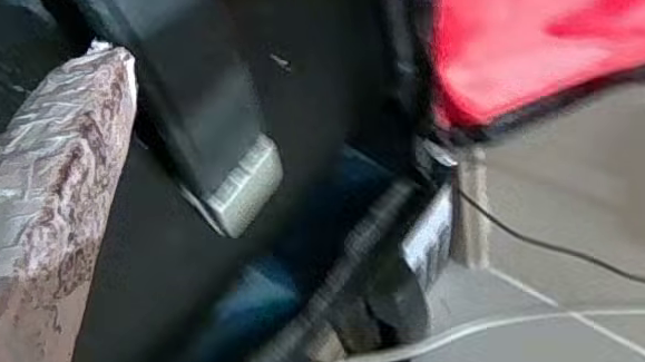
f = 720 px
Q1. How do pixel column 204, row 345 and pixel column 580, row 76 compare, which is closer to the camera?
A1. Pixel column 204, row 345.

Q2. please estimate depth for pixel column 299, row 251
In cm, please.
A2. About 27.5 centimeters.

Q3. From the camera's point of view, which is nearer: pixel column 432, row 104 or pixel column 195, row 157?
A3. Pixel column 195, row 157.

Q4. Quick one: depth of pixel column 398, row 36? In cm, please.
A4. About 26.8 centimeters.

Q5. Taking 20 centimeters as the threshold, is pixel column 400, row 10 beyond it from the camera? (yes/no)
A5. Yes.

